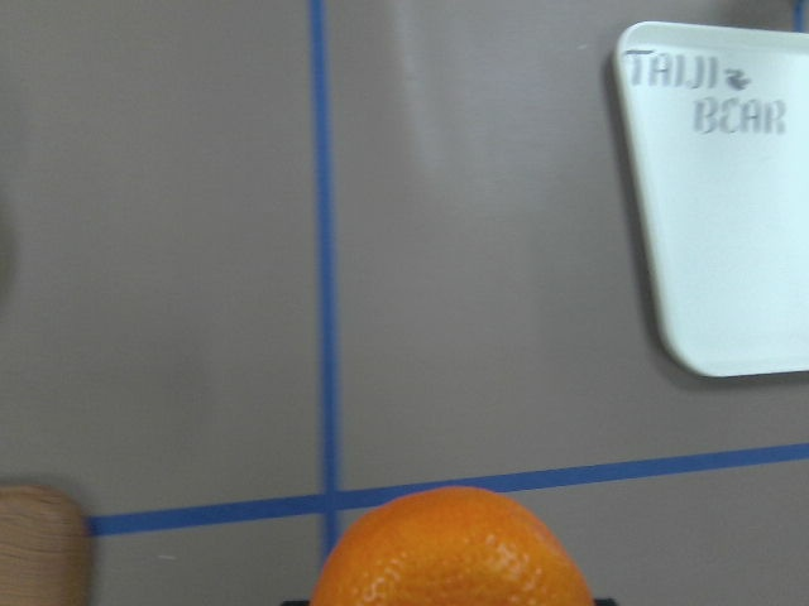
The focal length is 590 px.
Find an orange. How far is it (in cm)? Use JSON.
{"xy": [456, 546], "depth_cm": 13.8}
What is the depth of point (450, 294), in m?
0.365
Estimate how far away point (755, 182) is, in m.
0.428
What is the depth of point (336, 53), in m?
0.396
